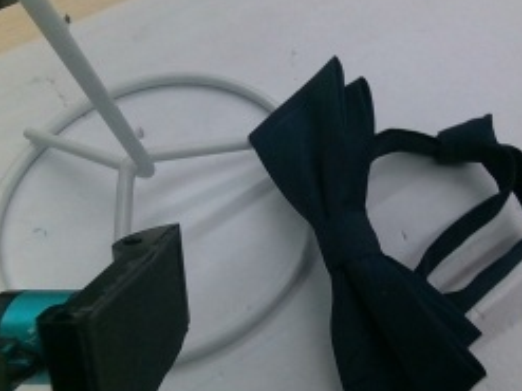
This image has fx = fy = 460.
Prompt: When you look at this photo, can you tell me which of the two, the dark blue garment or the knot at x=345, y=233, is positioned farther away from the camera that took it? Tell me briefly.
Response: The knot is more distant.

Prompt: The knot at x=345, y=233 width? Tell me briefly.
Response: I'd put it at 19 millimeters.

